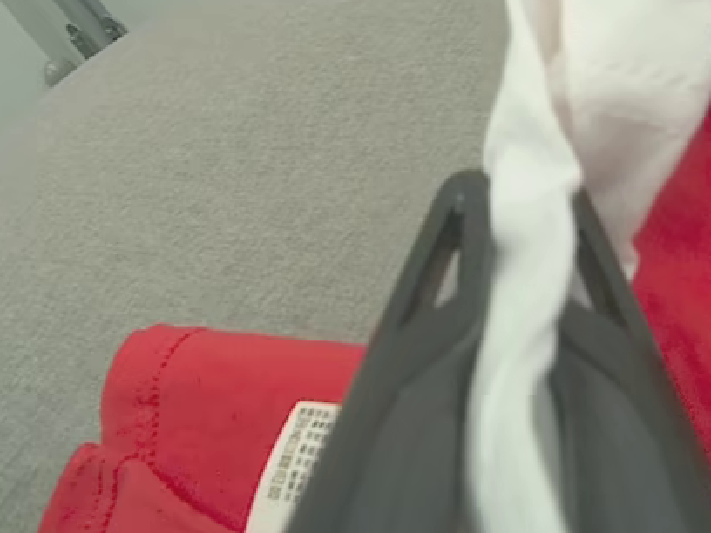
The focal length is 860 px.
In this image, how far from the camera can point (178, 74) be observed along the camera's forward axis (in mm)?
482

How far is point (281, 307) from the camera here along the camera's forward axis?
283 mm

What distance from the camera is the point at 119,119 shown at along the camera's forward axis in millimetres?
471

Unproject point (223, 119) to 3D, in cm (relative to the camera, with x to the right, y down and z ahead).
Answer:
(-6.1, -6.9, 40.5)

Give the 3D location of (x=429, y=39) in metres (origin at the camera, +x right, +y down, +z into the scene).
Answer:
(0.031, -0.099, 0.364)

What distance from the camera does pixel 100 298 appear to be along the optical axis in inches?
13.62

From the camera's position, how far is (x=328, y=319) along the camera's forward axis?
266 mm

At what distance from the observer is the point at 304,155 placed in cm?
34.2

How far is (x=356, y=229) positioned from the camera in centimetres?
29.0

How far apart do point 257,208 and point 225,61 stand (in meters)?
0.16

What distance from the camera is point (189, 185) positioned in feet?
1.23

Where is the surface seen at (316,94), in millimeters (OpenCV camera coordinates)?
(-18, -76, 377)

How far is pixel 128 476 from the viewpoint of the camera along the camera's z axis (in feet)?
0.78
